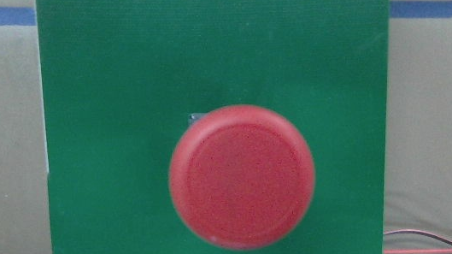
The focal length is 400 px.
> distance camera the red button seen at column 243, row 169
5.3 inches or so.
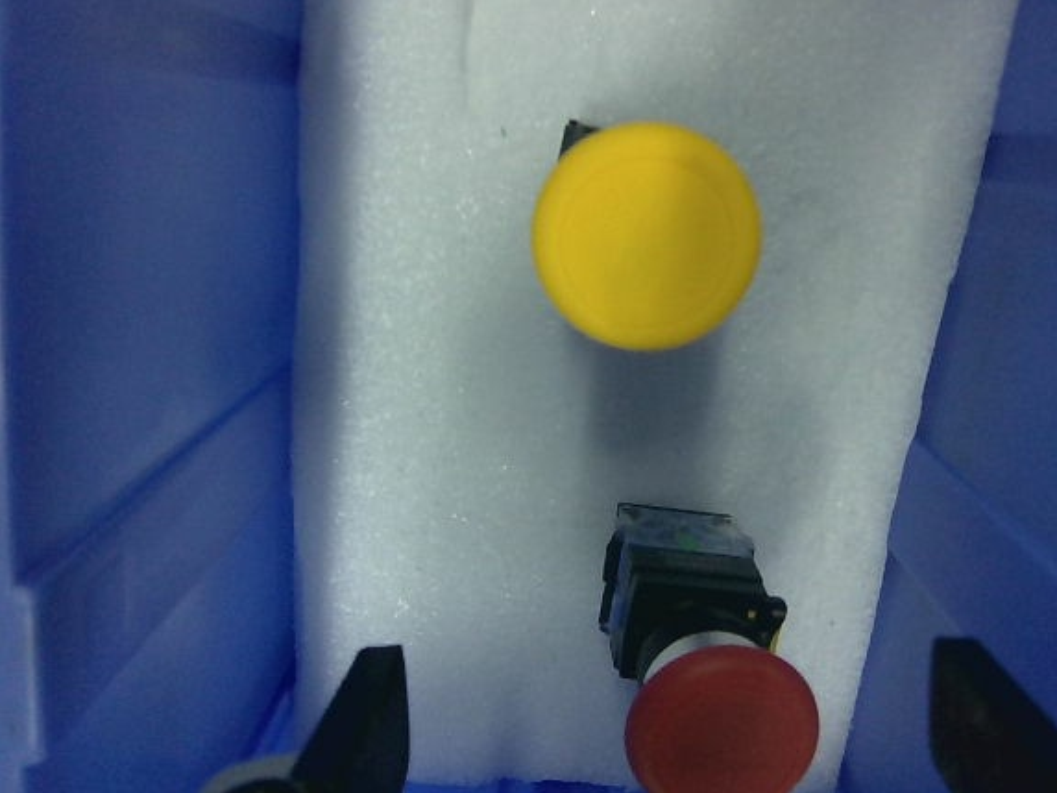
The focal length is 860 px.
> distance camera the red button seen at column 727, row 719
6.5 inches or so.
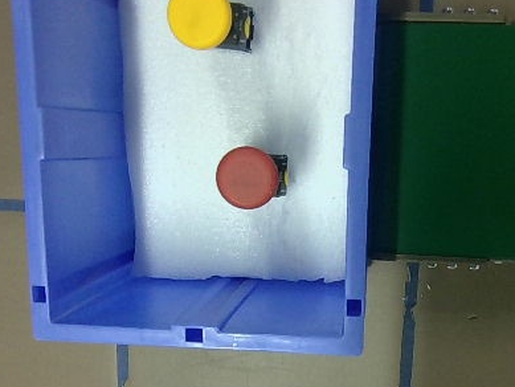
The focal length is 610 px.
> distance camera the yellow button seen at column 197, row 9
14.1 inches or so.
